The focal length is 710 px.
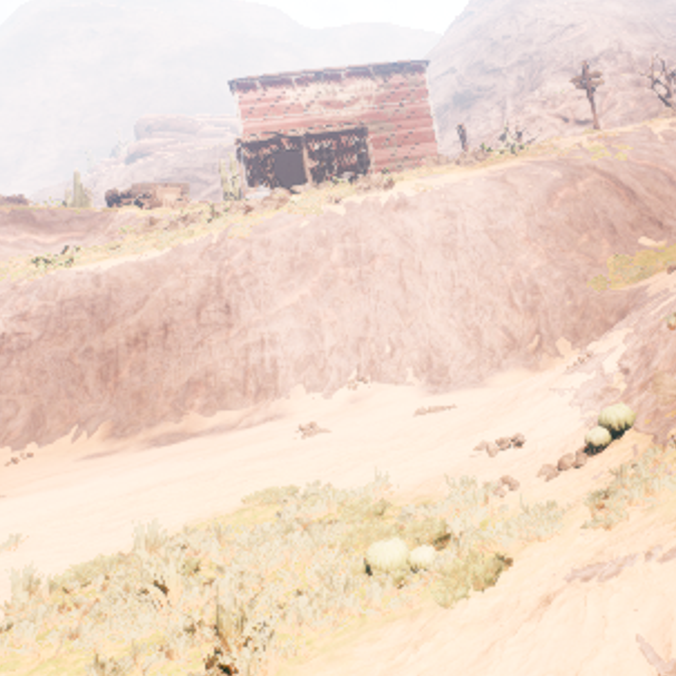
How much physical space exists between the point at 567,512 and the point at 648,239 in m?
14.0

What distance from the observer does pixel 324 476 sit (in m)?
10.0

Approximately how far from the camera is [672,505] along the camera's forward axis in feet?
14.8

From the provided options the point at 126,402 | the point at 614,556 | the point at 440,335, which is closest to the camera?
the point at 614,556

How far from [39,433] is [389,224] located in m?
9.90

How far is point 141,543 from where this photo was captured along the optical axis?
7.80m

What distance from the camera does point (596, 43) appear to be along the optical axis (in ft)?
190

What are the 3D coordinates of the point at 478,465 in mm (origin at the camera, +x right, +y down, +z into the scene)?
(1708, 1456, 8677)

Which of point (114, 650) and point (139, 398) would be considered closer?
point (114, 650)

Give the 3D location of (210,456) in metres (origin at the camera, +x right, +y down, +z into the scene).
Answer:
(-2.08, 1.92, 13.58)

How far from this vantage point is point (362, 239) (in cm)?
1989

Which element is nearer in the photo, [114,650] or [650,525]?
[650,525]

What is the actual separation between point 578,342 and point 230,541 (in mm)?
10486

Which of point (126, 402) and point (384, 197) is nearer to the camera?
point (126, 402)

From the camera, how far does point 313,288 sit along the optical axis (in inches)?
760

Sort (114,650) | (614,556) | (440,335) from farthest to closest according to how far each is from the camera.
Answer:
(440,335) > (114,650) > (614,556)

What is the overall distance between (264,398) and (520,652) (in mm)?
14243

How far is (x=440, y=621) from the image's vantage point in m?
4.86

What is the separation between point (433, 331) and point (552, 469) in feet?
34.0

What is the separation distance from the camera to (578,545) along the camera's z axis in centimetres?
498

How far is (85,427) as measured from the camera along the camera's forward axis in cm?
1870

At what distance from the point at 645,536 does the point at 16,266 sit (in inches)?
974

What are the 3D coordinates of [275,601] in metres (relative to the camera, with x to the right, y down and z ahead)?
(-0.39, 1.85, 5.78)
